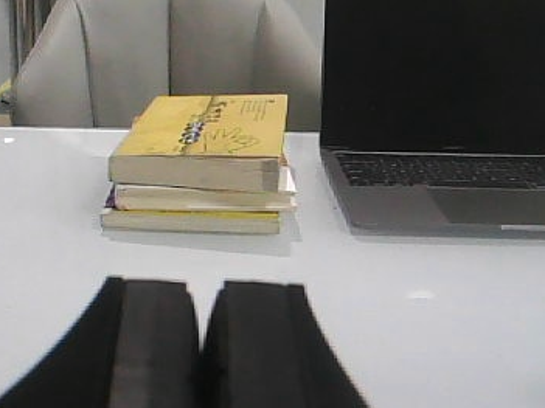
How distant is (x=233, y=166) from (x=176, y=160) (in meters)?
0.048

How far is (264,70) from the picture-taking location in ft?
3.803

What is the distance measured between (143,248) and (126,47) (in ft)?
2.011

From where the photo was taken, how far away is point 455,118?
0.849 m

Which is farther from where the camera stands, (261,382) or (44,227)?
(44,227)

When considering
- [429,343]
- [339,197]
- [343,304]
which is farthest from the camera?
[339,197]

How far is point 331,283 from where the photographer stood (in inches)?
22.65

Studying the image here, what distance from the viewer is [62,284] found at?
21.58 inches

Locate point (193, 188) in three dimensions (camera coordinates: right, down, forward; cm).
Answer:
(-6.7, -1.3, 63.8)

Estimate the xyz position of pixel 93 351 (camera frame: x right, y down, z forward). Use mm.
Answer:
(-22, 18, 93)

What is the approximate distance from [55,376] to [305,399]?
28 millimetres

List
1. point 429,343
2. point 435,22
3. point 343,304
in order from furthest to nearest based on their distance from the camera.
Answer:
point 435,22, point 343,304, point 429,343

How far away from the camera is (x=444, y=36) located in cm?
82.6

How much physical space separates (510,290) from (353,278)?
0.112m

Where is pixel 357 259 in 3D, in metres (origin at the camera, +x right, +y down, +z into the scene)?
(0.067, 0.044, 0.614)

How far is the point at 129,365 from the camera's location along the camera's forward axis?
0.303 feet

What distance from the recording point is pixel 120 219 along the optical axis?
0.637 m

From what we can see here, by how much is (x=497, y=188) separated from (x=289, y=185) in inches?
8.55

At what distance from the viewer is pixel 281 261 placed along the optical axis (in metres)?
0.603

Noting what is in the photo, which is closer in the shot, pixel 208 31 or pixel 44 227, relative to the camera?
pixel 44 227

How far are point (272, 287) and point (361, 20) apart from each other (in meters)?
0.737

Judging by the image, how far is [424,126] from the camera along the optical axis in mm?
848

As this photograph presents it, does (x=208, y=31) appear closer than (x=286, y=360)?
No
